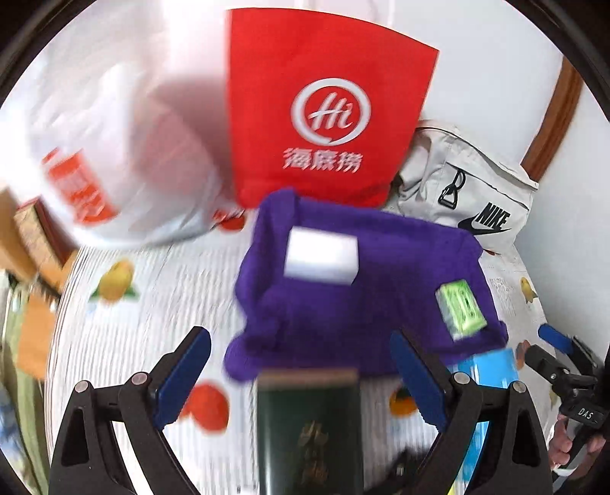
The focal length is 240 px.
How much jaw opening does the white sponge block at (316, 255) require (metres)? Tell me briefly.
About 0.080 metres.
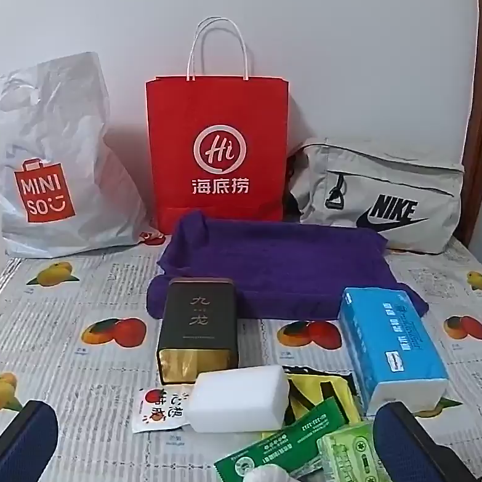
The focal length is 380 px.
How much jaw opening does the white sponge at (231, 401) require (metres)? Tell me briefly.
About 0.053 metres.
